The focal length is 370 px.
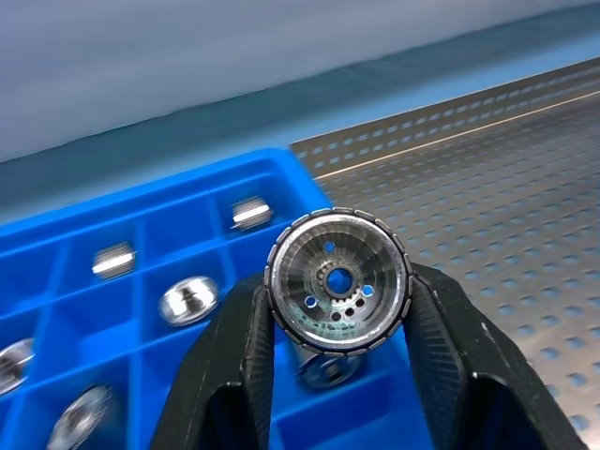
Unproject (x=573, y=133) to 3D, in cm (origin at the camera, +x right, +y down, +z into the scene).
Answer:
(28.1, -9.9, 37.8)

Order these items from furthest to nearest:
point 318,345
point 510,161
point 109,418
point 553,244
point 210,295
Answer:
point 510,161, point 553,244, point 210,295, point 109,418, point 318,345

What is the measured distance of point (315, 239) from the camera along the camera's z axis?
0.310ft

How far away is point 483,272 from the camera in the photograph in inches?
9.93

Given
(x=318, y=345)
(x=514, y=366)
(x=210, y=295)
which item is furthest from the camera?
(x=210, y=295)

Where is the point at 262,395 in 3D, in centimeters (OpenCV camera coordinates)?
(-0.7, 3.2, 7.1)

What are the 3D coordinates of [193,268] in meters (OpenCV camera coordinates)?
(-0.062, 0.023, 0.213)

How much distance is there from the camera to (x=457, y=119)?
0.382 metres

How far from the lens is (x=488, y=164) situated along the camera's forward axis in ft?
1.157

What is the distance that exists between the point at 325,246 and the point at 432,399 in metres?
0.042

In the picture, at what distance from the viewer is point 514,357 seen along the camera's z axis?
0.207 ft

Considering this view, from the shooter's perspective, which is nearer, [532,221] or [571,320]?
[571,320]

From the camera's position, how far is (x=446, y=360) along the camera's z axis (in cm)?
6.6

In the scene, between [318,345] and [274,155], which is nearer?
[318,345]

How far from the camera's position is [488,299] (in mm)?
235

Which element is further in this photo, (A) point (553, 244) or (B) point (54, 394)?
(A) point (553, 244)

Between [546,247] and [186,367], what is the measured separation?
0.914ft

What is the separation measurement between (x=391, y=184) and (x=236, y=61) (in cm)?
28.1

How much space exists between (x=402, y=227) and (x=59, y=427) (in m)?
0.247

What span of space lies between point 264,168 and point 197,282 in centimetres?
9.9

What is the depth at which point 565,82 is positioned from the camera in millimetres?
410

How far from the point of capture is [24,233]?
0.704 ft

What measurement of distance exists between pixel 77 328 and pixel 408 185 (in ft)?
0.918
